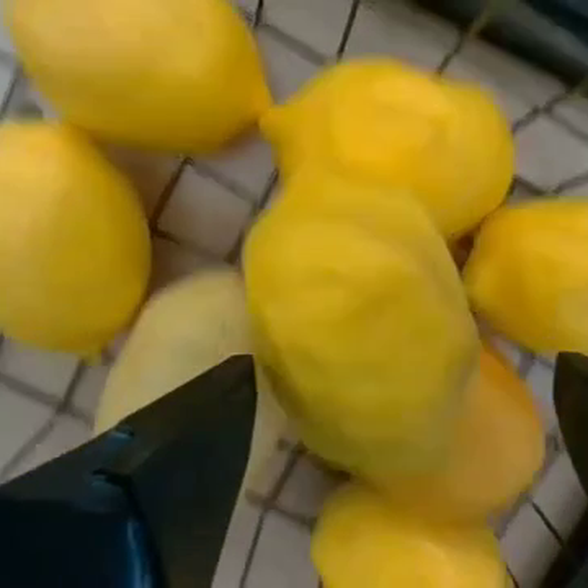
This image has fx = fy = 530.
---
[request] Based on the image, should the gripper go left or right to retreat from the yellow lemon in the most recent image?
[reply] Right
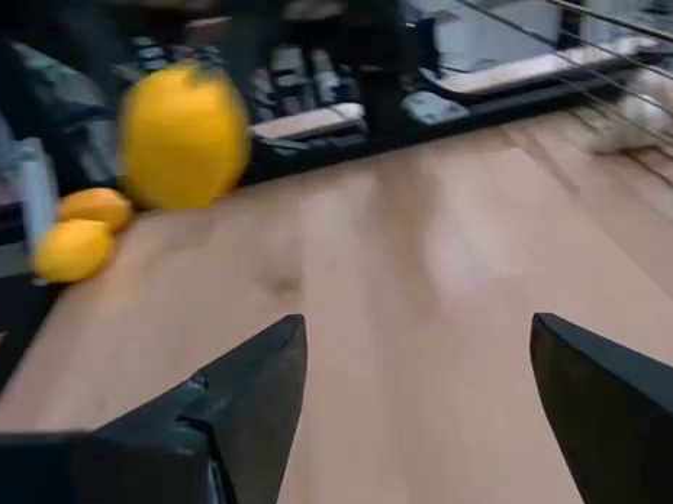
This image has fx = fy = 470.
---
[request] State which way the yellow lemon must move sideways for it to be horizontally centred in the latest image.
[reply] Right
